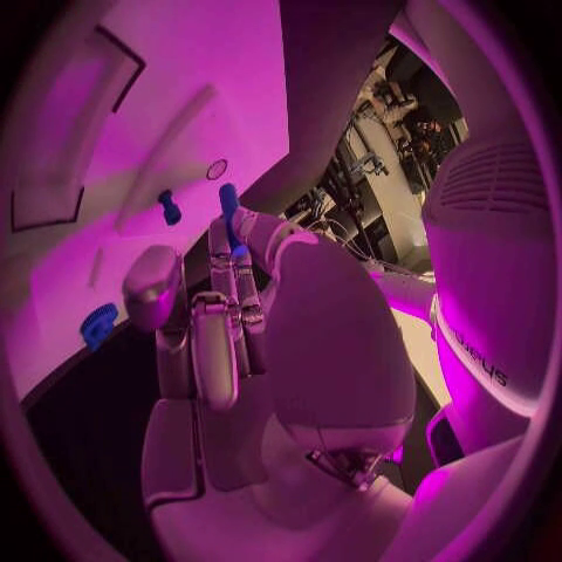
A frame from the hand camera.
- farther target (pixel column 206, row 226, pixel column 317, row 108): Pixel column 206, row 226.
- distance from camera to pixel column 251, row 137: 126 mm.
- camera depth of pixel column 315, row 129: 192 mm.
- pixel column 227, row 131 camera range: 101 mm.
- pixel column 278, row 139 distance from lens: 161 mm.
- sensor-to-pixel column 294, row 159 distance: 250 mm.
